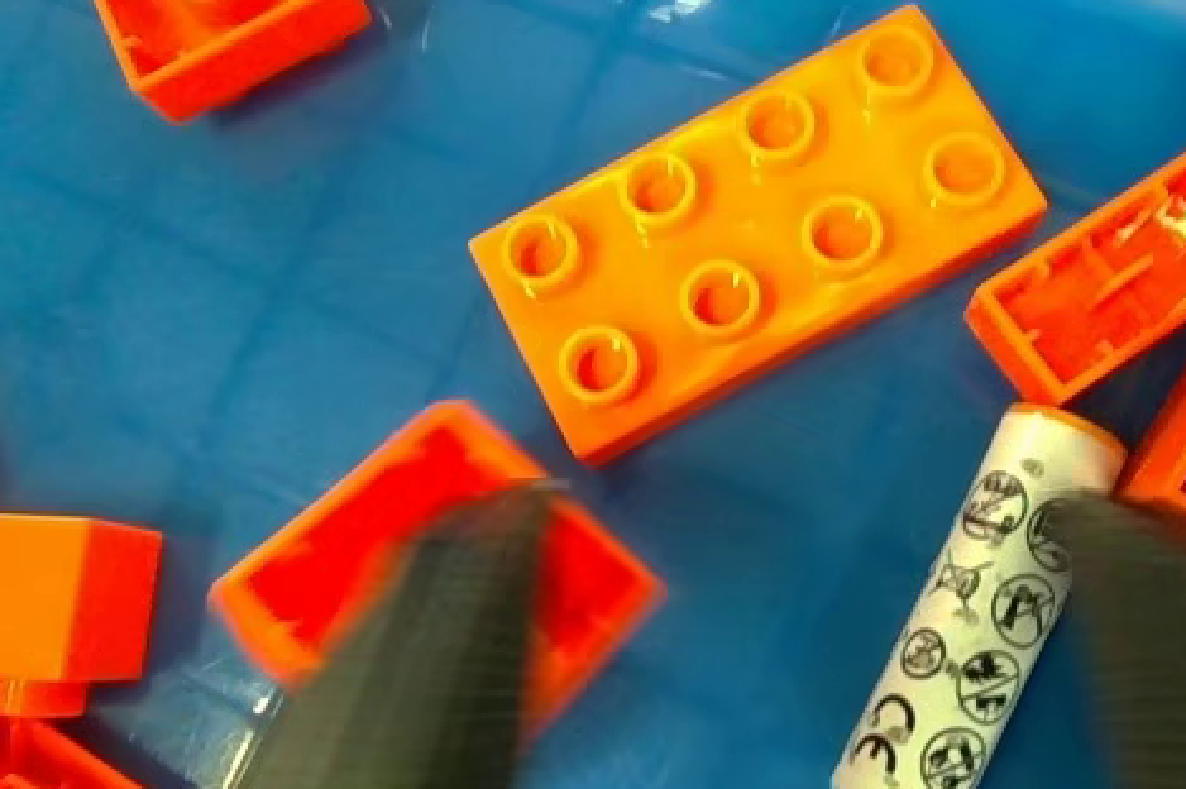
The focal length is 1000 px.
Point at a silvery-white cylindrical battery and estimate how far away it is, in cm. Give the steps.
Location: (990, 603)
Edges: (921, 594), (1038, 649)
Span in pixels = sqrt((1038 - 921)**2 + (649 - 594)**2) = 129 px
Actual span ~ 1.4 cm
Depth = focal length * actual span / span in pixels = 1000 * 1.4 / 129 = 10.9 cm
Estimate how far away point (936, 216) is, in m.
0.12
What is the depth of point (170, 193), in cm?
14.4
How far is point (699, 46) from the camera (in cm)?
13.7
